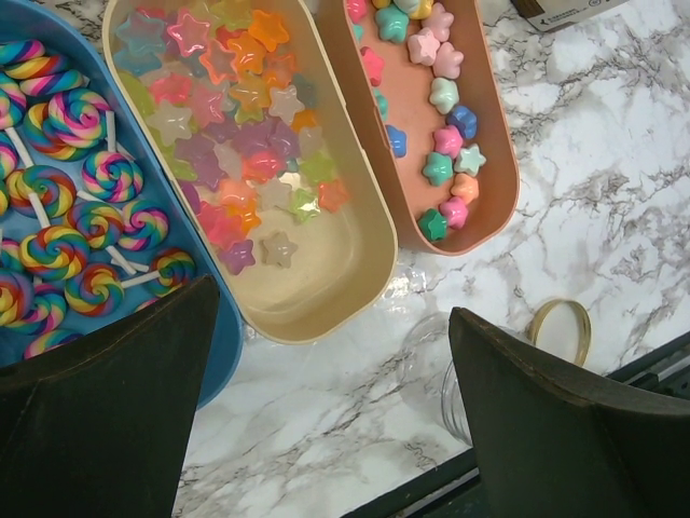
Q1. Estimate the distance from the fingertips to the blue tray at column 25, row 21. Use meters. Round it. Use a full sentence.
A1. Measured from the fingertips, the blue tray at column 25, row 21 is 0.17 m away.

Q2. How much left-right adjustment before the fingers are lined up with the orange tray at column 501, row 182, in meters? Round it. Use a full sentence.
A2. The left-right offset of the orange tray at column 501, row 182 with respect to the end effector is 0.12 m right.

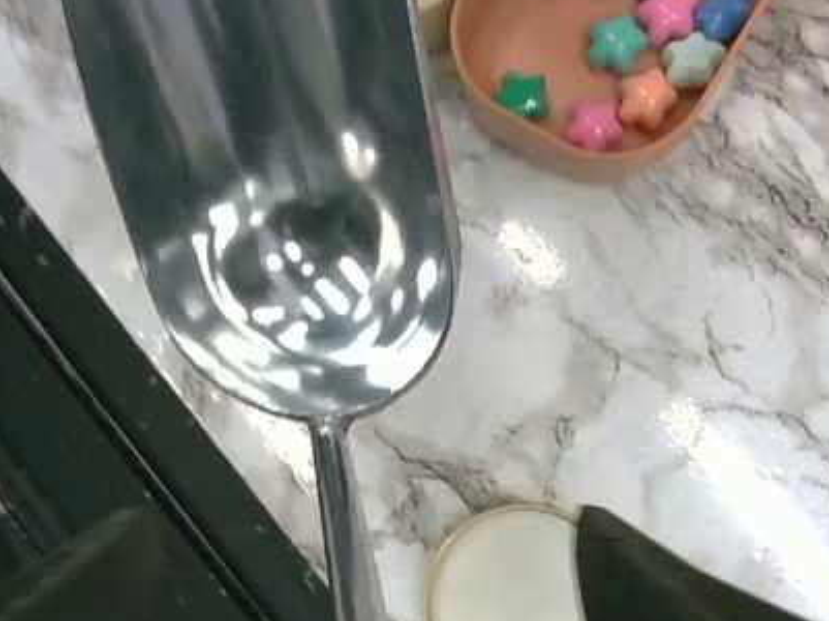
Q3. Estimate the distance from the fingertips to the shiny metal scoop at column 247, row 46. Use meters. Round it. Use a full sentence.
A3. Measured from the fingertips, the shiny metal scoop at column 247, row 46 is 0.08 m away.

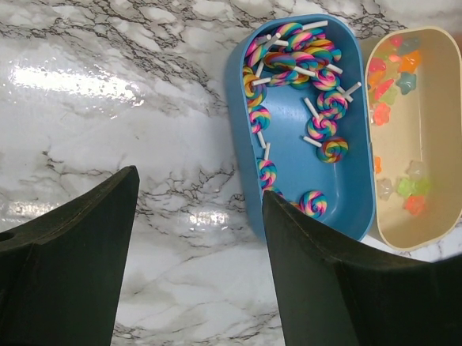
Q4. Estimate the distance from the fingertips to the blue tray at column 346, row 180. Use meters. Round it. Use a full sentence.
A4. Measured from the fingertips, the blue tray at column 346, row 180 is 0.18 m away.

